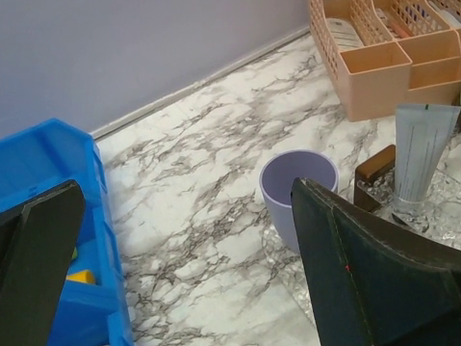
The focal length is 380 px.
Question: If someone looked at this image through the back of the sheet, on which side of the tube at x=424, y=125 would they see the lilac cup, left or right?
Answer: right

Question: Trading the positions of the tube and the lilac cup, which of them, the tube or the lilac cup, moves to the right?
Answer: the lilac cup

